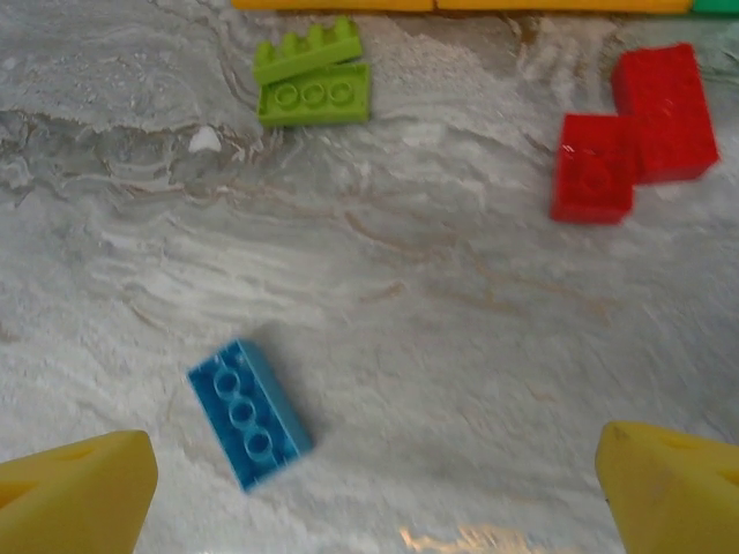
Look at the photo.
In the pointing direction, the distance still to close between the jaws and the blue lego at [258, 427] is 9 cm.
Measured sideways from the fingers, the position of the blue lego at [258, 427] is 5 cm left.
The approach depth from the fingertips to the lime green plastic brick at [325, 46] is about 21 cm.
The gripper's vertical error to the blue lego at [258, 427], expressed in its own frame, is 8 cm down.
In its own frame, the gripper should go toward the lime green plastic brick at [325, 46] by 3 cm left and 8 cm up.
